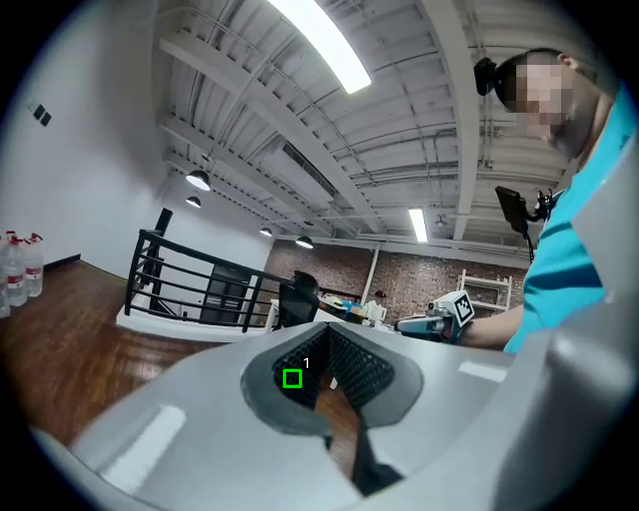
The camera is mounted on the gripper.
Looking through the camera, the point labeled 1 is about 2.5 in away.
